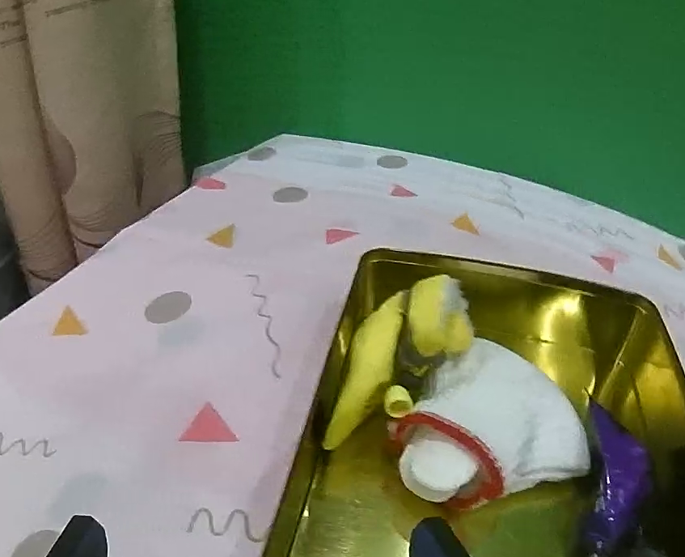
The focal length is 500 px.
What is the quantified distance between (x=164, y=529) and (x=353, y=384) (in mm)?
102

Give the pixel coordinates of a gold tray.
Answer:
(302, 507)

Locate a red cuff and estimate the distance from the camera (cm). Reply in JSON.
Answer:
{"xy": [488, 465], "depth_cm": 17.6}

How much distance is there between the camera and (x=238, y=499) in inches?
7.69

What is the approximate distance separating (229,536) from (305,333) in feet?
0.424

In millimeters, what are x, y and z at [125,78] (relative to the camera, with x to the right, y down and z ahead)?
(-206, -214, 447)

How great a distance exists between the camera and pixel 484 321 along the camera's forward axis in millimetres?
286

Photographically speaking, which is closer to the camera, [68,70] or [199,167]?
[68,70]

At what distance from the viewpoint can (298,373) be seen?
259 millimetres

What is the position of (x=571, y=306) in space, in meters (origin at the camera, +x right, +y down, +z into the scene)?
(0.132, 0.010, 0.266)

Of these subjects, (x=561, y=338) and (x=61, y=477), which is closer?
(x=61, y=477)

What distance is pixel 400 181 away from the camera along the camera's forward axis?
0.465m

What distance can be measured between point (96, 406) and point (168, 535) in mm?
92

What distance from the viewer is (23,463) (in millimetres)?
202

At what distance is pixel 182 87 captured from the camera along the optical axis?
0.626 m

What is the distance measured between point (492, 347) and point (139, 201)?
45.3 centimetres

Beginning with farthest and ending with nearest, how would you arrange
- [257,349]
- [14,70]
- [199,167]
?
[199,167], [14,70], [257,349]

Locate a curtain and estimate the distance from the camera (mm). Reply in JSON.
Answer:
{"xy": [51, 86], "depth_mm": 366}

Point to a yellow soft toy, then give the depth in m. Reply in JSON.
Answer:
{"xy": [403, 349], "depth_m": 0.207}

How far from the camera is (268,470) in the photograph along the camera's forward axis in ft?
0.685

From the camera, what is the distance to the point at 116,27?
403mm
